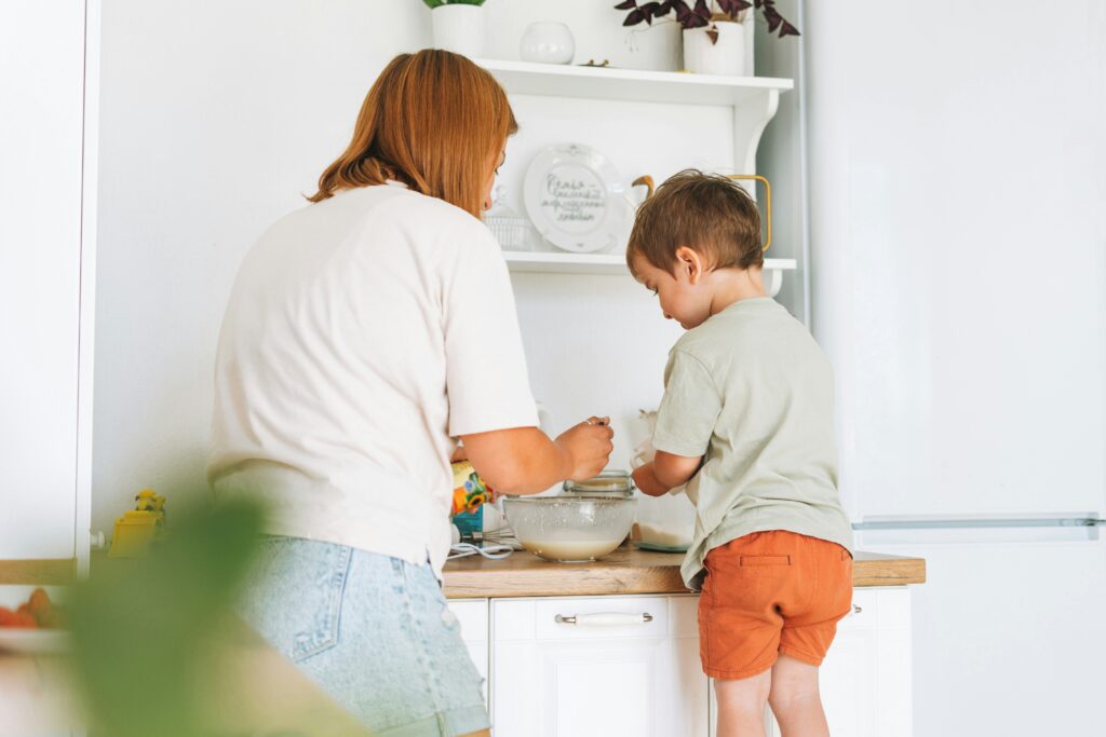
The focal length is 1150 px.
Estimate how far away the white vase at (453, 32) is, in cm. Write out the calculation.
Edges: (467, 3), (468, 57)
True size ≈ 9.7 cm
Size in the image = sqrt((468 - 467)^2 + (57 - 3)^2) = 54 px
Depth = focal length * true size / size in the image = 1150 * 9.7 / 54 = 206.6 cm
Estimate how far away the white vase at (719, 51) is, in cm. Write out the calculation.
Edges: (682, 48), (747, 48)
True size ≈ 12.5 cm
Size in the image = 747 - 682 = 65 px
Depth = focal length * true size / size in the image = 1150 * 12.5 / 65 = 221.2 cm
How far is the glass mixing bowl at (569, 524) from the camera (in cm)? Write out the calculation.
Edges: (504, 516), (634, 516)
True size ≈ 19.3 cm
Size in the image = 634 - 504 = 130 px
Depth = focal length * true size / size in the image = 1150 * 19.3 / 130 = 170.7 cm
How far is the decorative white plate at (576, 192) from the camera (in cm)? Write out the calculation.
Edges: (577, 144), (578, 253)
True size ≈ 21.2 cm
Size in the image = sqrt((578 - 577)^2 + (253 - 144)^2) = 109 px
Depth = focal length * true size / size in the image = 1150 * 21.2 / 109 = 223.7 cm
